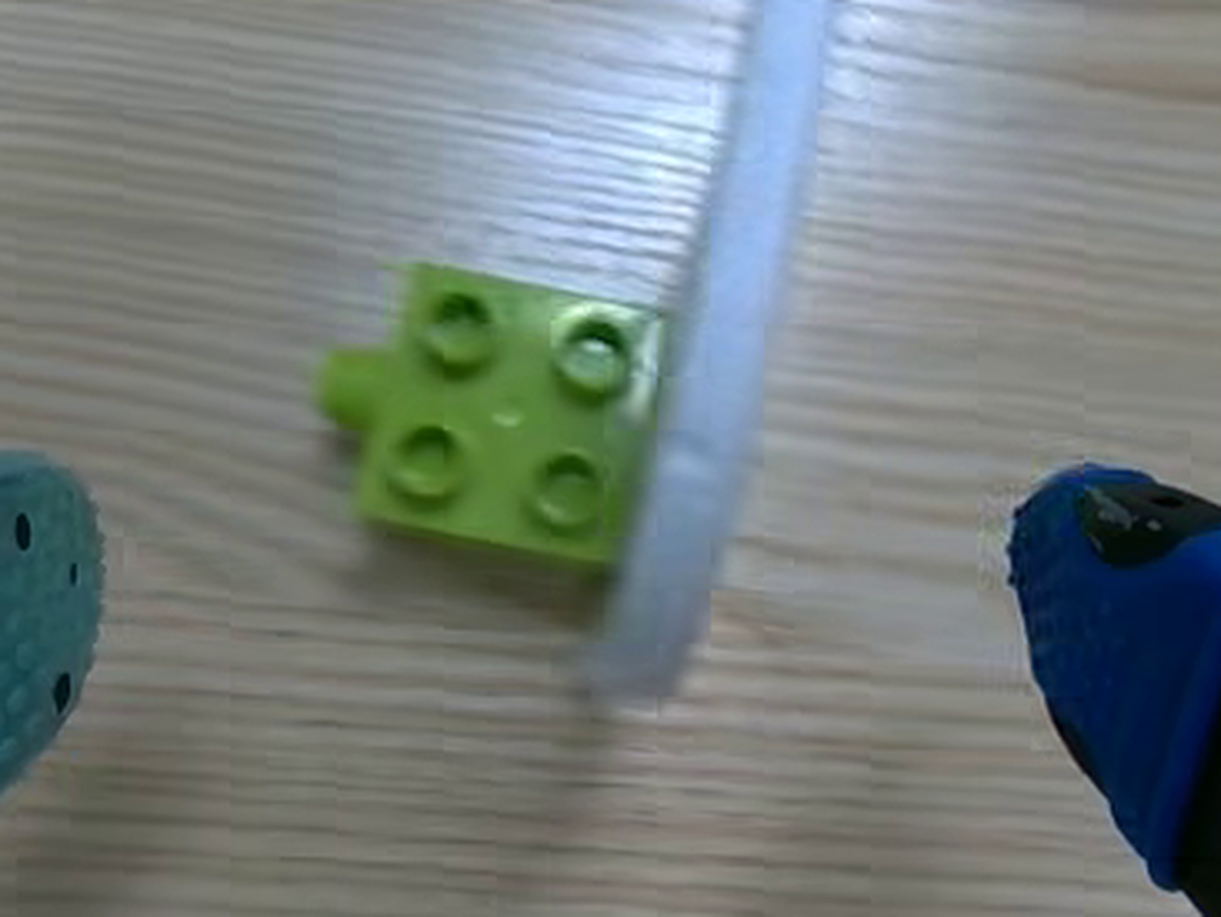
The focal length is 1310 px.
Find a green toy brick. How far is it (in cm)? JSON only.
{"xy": [505, 401], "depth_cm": 15.6}
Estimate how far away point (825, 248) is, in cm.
18.9
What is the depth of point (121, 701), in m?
0.168
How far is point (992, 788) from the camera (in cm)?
17.8
